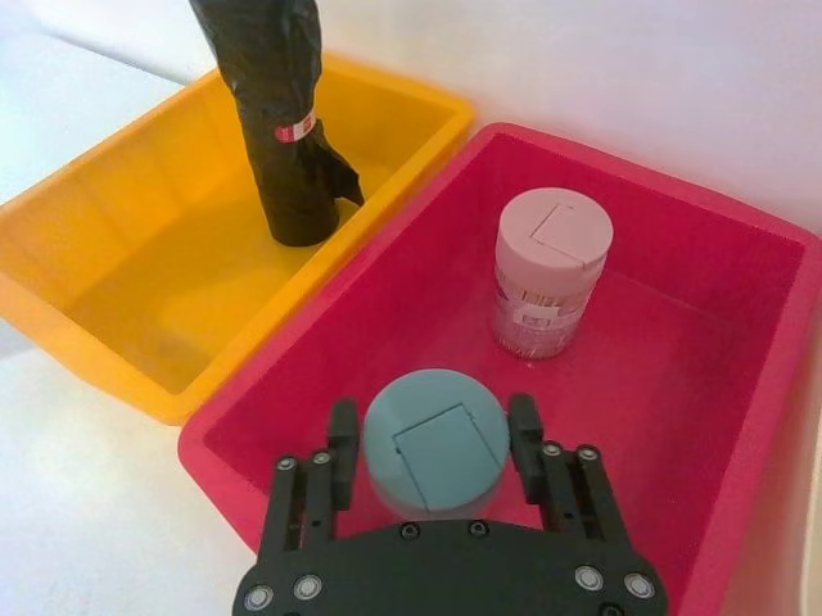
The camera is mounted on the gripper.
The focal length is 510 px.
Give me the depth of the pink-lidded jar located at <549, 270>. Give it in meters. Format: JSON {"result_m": 0.214}
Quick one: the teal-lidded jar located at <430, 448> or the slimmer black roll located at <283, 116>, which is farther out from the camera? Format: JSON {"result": "slimmer black roll"}
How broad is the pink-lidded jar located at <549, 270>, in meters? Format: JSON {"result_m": 0.048}
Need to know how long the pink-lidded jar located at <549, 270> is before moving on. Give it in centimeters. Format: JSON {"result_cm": 8.9}
